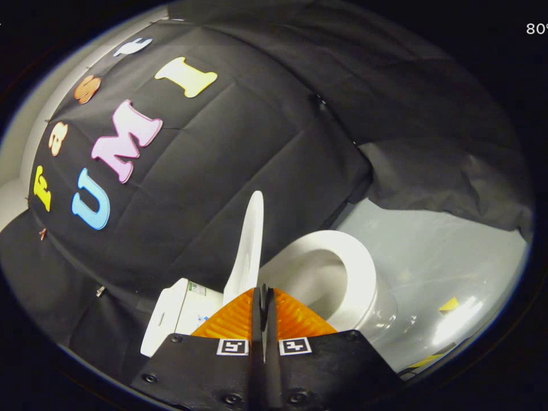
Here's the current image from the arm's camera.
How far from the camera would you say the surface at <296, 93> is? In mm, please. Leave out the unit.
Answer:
637
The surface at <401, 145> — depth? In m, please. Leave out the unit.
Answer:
0.599
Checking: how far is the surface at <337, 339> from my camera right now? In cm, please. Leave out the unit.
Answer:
5.9
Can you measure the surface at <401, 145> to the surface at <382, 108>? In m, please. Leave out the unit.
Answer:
0.197
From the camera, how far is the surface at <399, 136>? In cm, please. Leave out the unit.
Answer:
56.6
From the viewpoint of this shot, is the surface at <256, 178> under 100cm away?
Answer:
yes
